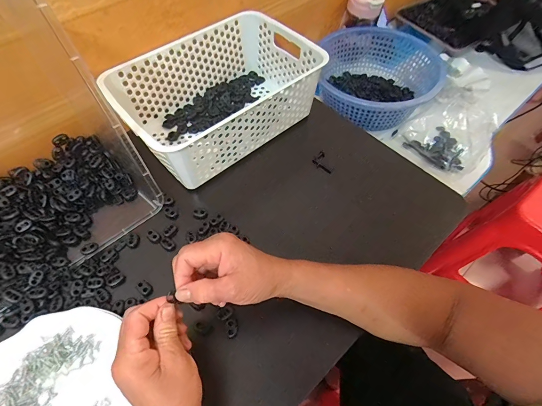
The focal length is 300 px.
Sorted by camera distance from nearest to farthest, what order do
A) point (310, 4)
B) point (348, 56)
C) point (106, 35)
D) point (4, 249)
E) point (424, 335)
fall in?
1. point (424, 335)
2. point (4, 249)
3. point (106, 35)
4. point (348, 56)
5. point (310, 4)

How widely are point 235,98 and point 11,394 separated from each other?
51.8cm

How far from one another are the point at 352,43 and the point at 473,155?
39.3 centimetres

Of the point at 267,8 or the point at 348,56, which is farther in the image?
the point at 267,8

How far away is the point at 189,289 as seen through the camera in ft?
0.916

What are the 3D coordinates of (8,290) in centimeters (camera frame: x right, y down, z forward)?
(-32.3, 10.7, 37.1)

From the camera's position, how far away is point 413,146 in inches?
24.45

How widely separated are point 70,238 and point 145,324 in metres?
0.231

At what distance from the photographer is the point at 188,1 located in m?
0.482

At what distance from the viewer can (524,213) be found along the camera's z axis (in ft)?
2.495

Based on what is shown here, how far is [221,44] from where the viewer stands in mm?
554

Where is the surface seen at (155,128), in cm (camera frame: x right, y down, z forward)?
(-20.6, -13.2, 53.9)

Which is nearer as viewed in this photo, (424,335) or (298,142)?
(424,335)

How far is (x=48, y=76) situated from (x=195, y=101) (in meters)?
0.231

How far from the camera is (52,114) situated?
1.430 ft

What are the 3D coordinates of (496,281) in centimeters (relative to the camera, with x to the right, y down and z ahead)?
(88.2, 30.6, 118.0)

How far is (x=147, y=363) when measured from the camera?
0.800 feet

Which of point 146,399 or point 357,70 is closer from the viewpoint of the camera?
point 146,399

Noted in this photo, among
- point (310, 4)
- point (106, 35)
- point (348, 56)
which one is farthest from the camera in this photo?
point (310, 4)

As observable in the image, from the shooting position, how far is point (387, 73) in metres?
0.776

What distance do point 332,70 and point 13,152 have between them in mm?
682

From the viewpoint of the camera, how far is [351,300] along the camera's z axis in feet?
1.042

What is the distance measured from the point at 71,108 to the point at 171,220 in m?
0.218
